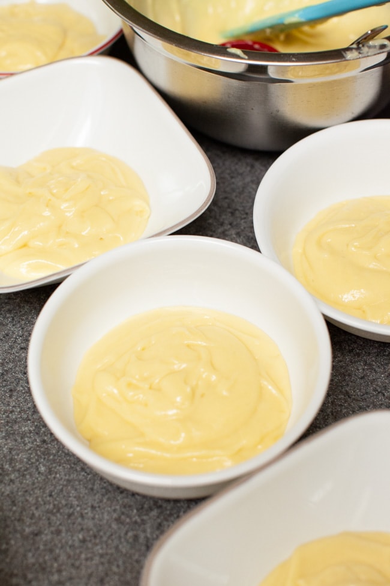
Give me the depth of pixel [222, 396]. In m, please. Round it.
Depth: 0.48 metres.
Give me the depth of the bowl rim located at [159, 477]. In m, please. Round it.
Depth: 0.43 metres.
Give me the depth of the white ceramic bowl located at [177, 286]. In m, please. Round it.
Depth: 0.55 metres.
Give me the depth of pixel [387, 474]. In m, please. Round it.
Depth: 0.45 metres.
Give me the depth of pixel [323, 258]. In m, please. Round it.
Depth: 0.57 metres.
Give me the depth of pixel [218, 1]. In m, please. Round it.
Depth: 0.69 metres.
